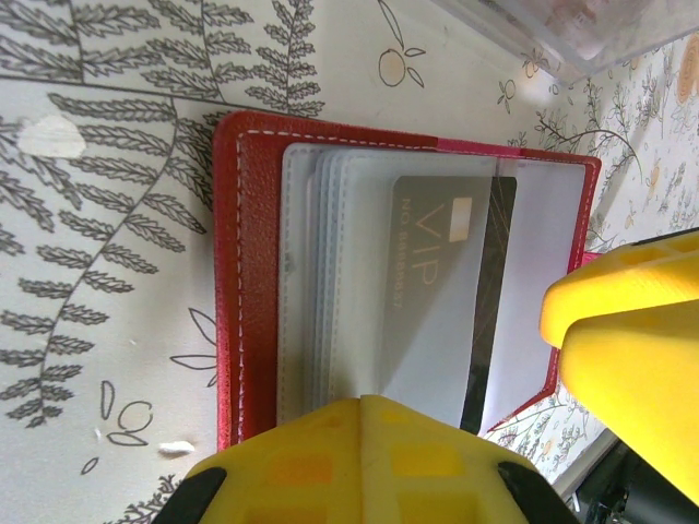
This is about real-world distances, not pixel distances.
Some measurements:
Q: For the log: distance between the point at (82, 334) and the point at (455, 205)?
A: About 3.2 in.
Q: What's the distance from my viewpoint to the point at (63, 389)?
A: That's 2.6 in.
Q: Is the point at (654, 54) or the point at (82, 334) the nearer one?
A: The point at (82, 334), it seems.
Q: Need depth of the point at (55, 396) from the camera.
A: 2.6 in from the camera.
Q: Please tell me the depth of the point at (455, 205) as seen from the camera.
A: Approximately 4.1 in.
